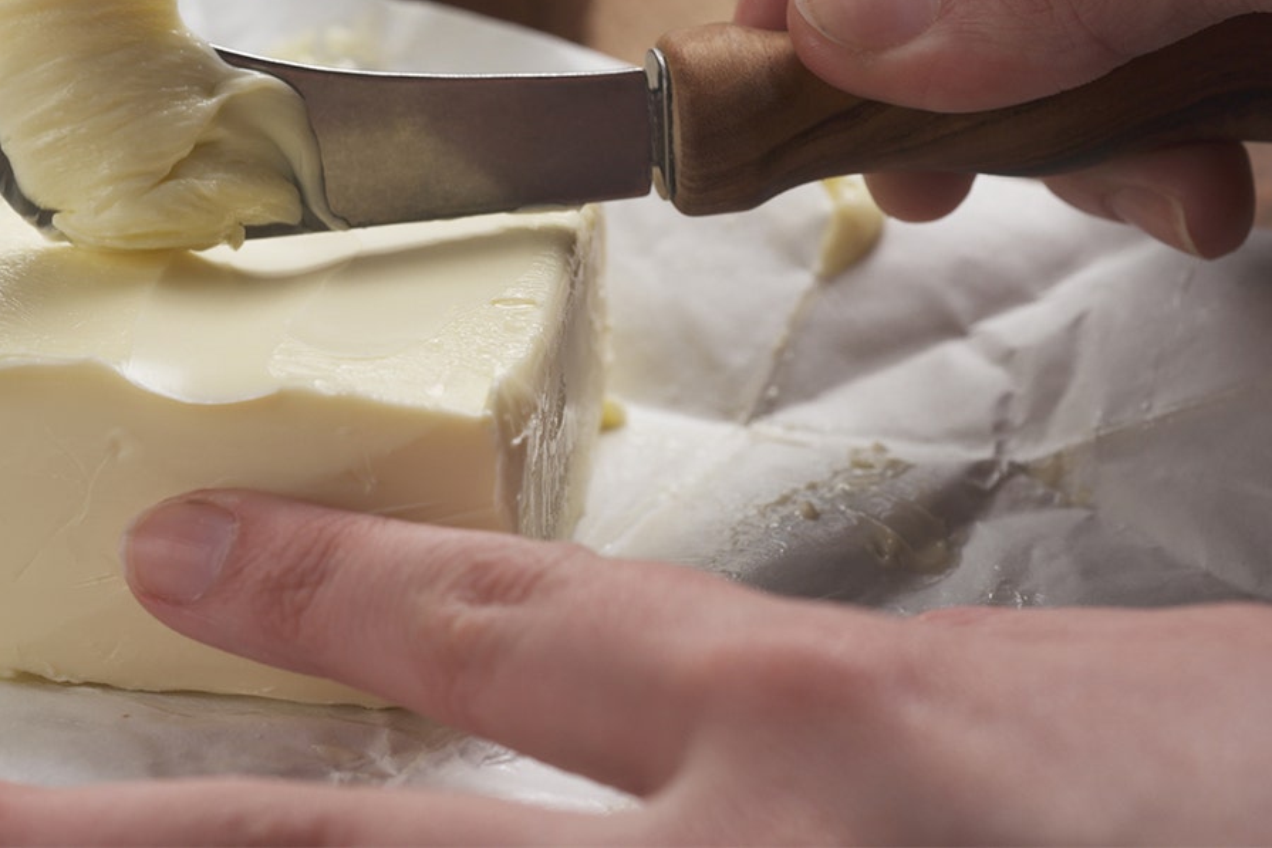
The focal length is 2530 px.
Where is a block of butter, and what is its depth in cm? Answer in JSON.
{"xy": [215, 409], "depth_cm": 27.6}
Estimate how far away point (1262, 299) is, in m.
0.35
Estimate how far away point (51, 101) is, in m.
0.29
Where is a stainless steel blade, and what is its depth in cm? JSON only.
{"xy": [473, 138], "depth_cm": 30.2}
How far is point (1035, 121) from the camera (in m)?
0.31
